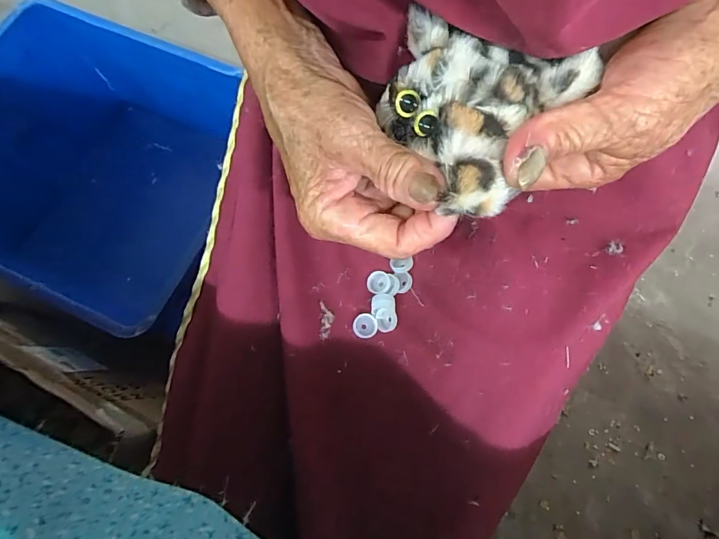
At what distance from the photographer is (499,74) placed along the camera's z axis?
0.546 ft

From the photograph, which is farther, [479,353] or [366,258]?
[366,258]

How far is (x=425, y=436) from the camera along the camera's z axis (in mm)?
235

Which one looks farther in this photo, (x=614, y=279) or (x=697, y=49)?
(x=614, y=279)

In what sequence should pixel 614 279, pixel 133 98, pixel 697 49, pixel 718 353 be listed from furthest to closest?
pixel 133 98 > pixel 718 353 > pixel 614 279 > pixel 697 49

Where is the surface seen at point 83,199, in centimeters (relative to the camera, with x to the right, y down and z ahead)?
(-61.3, -15.7, 99.8)

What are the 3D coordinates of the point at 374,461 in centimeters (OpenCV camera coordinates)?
(1.1, 11.5, 24.4)

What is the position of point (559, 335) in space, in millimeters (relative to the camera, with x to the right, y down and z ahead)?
(113, 37, 216)

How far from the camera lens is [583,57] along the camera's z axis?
0.157m

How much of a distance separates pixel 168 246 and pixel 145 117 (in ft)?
1.091

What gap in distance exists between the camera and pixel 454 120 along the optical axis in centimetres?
17.4

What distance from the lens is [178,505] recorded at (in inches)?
5.37

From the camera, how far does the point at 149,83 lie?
1060mm

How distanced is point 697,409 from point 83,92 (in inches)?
58.96

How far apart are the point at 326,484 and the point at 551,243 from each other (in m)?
0.196

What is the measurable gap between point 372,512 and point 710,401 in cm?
88.9

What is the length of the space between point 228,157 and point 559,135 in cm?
22.9

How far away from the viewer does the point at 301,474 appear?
0.782ft

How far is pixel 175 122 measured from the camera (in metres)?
1.096

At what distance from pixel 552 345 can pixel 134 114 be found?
115.4 cm

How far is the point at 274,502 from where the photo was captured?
23.0 cm

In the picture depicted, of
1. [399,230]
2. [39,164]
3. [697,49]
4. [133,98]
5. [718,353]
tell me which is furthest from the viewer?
[133,98]

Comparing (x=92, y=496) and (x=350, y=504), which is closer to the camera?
(x=92, y=496)
